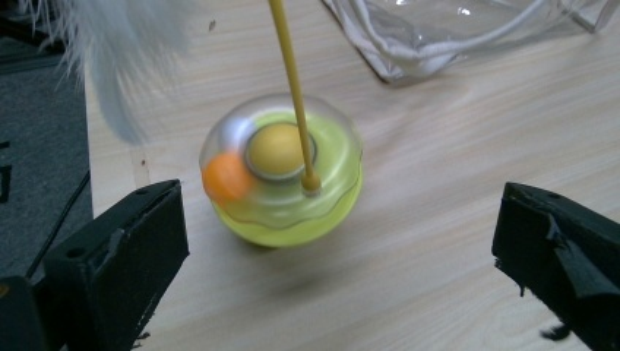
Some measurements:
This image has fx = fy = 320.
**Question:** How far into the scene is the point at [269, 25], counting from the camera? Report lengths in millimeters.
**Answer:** 302 mm

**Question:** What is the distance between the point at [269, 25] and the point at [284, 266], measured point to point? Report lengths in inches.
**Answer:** 8.9 in

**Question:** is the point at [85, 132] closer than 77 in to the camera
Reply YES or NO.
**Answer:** YES

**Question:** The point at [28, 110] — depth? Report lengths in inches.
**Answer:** 39.6 in

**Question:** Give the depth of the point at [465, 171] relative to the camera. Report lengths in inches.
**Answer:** 9.2 in

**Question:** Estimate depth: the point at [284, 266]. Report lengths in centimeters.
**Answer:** 19.5 cm

